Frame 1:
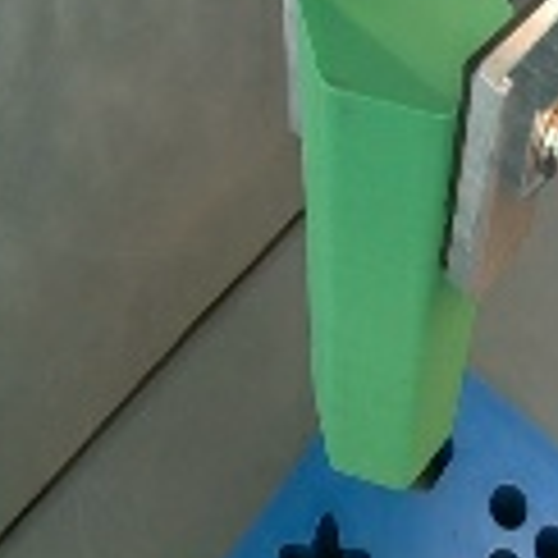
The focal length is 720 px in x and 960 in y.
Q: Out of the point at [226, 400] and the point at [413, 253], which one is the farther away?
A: The point at [226, 400]
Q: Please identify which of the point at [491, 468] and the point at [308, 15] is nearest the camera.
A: The point at [308, 15]
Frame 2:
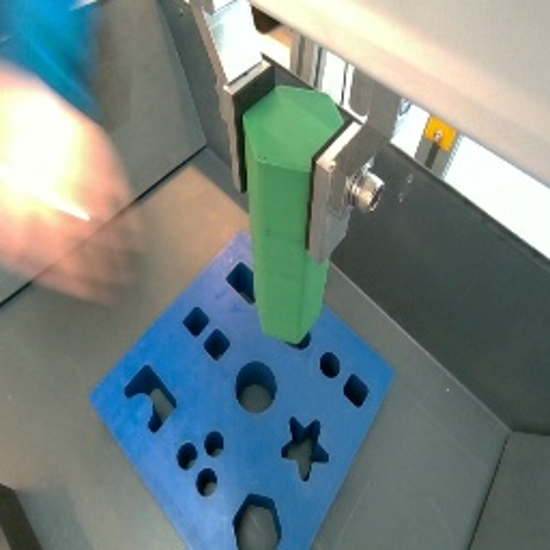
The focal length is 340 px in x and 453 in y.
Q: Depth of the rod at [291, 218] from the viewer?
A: Roughly 13.1 cm
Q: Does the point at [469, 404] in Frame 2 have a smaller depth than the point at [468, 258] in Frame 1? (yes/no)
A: No
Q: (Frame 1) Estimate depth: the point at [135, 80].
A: Roughly 46.3 cm
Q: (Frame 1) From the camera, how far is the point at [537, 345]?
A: Roughly 44.2 cm
